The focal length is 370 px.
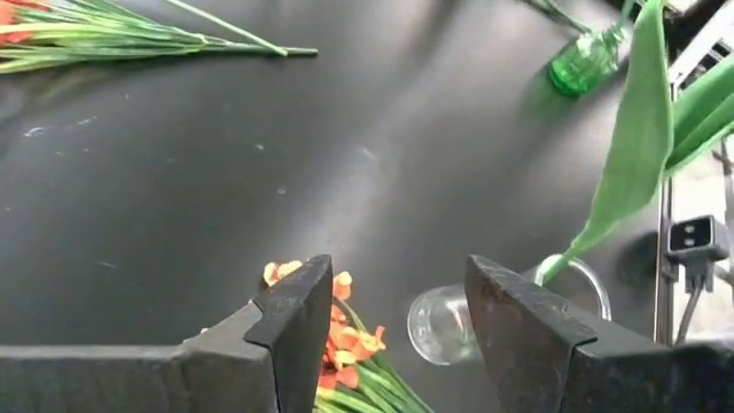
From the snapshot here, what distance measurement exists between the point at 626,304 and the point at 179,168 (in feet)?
1.538

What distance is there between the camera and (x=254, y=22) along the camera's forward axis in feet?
1.222

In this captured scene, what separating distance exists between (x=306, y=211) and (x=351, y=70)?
0.548 feet

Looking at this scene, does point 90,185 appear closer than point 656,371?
No

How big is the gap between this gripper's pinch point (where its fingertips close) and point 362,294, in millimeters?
210

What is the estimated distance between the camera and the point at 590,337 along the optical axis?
0.199 ft

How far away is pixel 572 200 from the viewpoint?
43.1cm

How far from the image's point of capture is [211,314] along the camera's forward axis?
0.272 m

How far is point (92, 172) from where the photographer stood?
278mm

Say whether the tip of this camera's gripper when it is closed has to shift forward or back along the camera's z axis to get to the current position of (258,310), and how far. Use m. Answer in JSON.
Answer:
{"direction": "back", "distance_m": 0.038}

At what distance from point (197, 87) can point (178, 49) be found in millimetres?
37

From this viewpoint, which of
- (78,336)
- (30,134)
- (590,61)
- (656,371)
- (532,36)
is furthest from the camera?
(532,36)

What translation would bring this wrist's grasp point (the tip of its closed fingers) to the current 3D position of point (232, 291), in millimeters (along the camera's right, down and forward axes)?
(-114, 43, 172)

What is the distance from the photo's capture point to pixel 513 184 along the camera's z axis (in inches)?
16.10

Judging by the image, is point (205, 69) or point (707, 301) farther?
point (707, 301)

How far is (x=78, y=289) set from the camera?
0.823 ft

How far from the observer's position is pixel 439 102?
1.362 feet

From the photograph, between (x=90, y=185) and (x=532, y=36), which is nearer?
(x=90, y=185)

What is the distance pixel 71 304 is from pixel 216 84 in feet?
0.681

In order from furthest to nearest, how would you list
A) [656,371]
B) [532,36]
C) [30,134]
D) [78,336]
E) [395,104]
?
[532,36] > [395,104] > [30,134] > [78,336] > [656,371]

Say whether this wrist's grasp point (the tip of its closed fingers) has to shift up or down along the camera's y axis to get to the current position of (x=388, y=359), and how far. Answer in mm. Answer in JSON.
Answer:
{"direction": "down", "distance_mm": 102}

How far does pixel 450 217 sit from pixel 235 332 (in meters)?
0.321

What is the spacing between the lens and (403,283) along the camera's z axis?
0.327 meters

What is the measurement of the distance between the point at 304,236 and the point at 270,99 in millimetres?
137

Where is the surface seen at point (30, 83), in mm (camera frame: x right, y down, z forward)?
(-263, -98, 286)

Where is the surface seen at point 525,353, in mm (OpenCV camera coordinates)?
(31, 28, 73)

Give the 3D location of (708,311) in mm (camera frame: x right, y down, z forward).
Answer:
(388, 117, 421)
